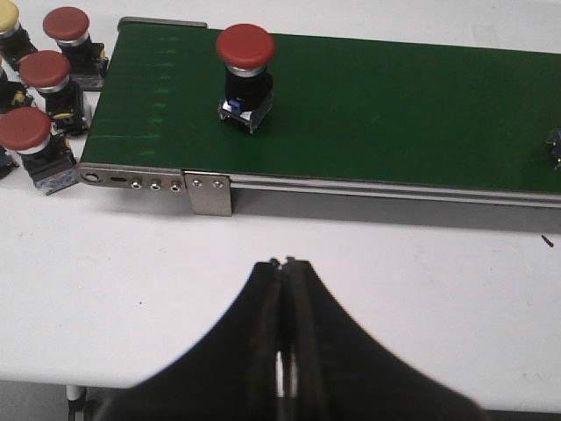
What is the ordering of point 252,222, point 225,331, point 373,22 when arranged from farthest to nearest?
point 373,22 > point 252,222 > point 225,331

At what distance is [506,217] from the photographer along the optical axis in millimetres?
396

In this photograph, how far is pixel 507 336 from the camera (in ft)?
1.133

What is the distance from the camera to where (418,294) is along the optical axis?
357 mm

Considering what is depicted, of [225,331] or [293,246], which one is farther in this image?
[293,246]

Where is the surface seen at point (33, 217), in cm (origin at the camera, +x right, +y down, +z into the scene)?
(-21.0, 2.3, 36.7)

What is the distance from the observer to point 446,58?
388 millimetres

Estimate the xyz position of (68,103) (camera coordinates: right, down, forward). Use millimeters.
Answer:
(-184, -76, 375)

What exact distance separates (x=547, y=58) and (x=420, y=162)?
7.04 inches

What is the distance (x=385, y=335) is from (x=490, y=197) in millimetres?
134

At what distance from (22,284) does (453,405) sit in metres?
0.365

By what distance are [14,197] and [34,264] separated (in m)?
0.067

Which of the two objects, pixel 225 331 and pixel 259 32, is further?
pixel 259 32

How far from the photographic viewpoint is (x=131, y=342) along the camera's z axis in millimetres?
325

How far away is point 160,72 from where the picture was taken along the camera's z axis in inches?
14.17

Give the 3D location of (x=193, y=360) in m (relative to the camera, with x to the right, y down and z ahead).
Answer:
(-0.014, 0.027, 0.070)

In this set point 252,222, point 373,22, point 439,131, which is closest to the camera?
point 439,131

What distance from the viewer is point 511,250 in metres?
0.381

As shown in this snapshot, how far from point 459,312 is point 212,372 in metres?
0.333

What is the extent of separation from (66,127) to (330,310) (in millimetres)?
373

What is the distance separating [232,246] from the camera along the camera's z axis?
36.7 cm

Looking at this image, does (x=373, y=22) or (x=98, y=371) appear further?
(x=373, y=22)

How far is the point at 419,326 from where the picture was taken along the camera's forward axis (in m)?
0.344
